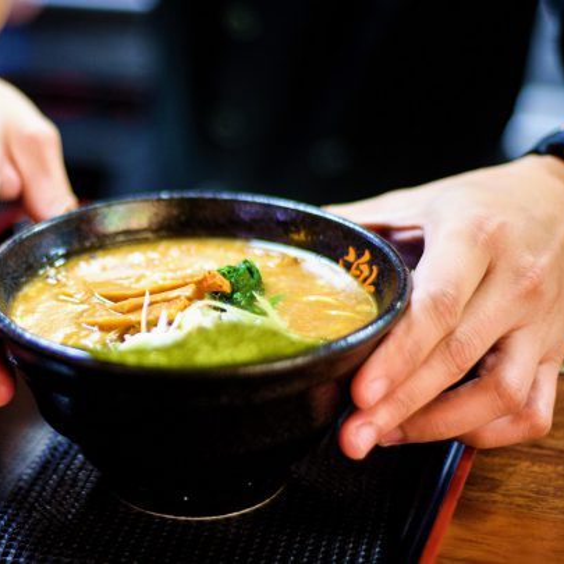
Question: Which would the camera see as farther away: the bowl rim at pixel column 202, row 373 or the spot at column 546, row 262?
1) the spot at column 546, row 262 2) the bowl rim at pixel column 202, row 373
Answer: 1

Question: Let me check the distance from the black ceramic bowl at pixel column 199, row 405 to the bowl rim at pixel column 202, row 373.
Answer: 21mm

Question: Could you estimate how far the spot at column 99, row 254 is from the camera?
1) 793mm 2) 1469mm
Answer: 1

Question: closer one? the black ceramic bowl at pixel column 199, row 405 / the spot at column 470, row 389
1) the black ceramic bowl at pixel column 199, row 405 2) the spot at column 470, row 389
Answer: 1

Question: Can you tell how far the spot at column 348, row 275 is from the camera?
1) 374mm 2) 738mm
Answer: 2

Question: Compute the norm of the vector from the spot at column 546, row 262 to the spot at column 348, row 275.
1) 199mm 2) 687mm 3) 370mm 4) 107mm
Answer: 4

